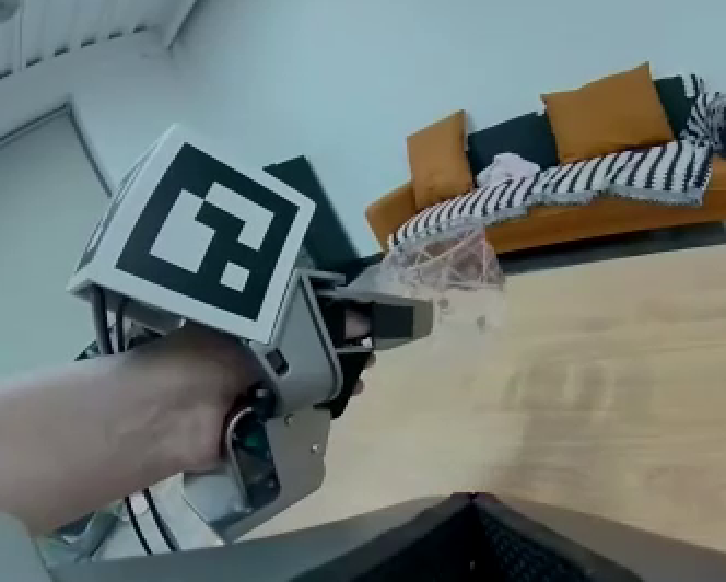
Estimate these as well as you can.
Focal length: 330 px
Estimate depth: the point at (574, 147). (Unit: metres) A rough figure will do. roughly 1.23 metres
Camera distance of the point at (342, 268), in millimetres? roughly 2746 millimetres
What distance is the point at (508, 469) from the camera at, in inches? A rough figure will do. roughly 9 inches
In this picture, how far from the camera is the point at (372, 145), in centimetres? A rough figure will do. roughly 218 centimetres
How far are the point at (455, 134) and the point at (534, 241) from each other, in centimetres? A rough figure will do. roughly 84 centimetres
